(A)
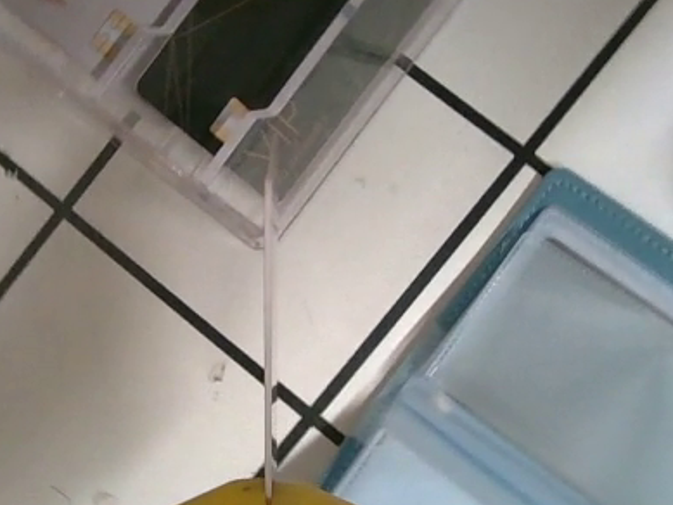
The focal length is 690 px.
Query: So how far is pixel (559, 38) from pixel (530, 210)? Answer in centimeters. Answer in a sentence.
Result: The estimated distance from pixel (530, 210) to pixel (559, 38) is 5.2 cm.
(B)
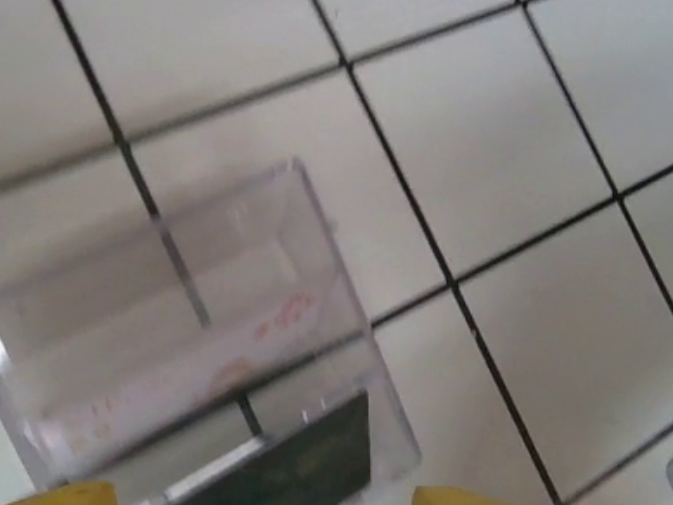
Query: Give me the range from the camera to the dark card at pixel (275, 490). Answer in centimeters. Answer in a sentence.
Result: The distance between the lens and the dark card at pixel (275, 490) is 20.8 cm.
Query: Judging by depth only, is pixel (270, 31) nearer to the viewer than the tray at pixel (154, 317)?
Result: No.
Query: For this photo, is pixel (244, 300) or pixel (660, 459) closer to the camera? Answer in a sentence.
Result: Of pixel (244, 300) and pixel (660, 459), the shallower in depth is pixel (244, 300).
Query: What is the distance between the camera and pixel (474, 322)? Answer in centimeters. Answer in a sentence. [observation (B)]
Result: The camera is separated from pixel (474, 322) by 28.6 cm.
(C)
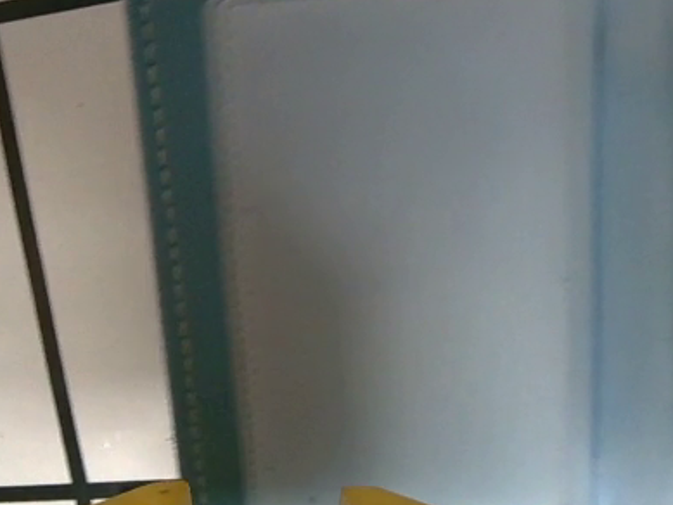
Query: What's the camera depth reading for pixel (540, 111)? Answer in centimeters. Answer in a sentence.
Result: Relative to the camera, pixel (540, 111) sits at a depth of 11.1 cm.
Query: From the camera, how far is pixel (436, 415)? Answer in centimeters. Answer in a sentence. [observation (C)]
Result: The photo places pixel (436, 415) at a depth of 11.5 cm.
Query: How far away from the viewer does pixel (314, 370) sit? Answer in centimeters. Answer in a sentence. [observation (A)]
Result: The distance between the camera and pixel (314, 370) comes out to 20.5 cm.
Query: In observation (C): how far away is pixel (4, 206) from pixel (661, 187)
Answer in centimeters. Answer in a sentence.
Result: Pixel (661, 187) and pixel (4, 206) sit about 11.9 cm from each other.
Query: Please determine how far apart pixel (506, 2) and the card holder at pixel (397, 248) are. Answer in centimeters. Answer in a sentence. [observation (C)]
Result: The vector from pixel (506, 2) to the card holder at pixel (397, 248) has a length of 4.1 cm.
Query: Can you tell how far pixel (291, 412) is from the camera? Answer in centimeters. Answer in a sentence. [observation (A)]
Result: Pixel (291, 412) appears at a camera distance of 20.4 cm.
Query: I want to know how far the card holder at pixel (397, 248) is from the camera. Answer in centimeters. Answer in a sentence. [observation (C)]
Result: Relative to the camera, the card holder at pixel (397, 248) sits at a depth of 11.0 cm.
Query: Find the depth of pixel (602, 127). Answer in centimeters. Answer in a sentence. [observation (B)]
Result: The camera sees pixel (602, 127) at a depth of 33.5 cm.
